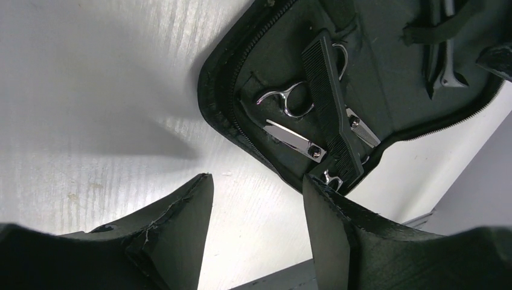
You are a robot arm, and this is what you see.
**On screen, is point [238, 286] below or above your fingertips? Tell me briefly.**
In the picture, point [238, 286] is below the fingertips.

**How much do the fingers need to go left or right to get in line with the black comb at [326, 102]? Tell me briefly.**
0.049 m right.

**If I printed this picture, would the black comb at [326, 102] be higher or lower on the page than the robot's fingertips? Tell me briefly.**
In the picture, the black comb at [326, 102] appears higher than the robot's fingertips.

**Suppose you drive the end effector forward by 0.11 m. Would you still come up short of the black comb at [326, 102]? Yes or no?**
no

